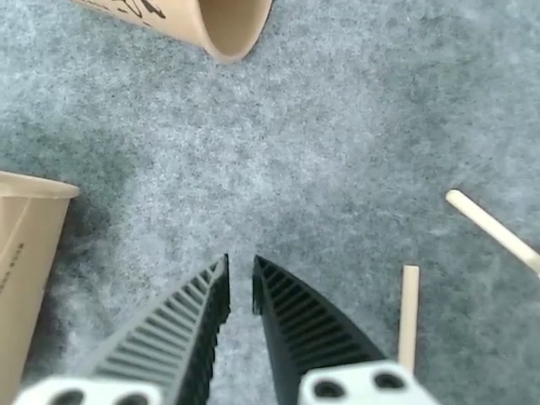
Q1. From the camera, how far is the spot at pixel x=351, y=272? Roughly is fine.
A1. 15 cm.

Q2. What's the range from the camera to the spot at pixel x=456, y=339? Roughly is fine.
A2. 14 cm.

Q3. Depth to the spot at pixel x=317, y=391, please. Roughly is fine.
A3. 7 cm.

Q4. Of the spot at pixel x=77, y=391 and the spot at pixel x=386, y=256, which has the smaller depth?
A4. The spot at pixel x=77, y=391.

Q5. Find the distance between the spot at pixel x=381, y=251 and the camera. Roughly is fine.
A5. 15 cm.

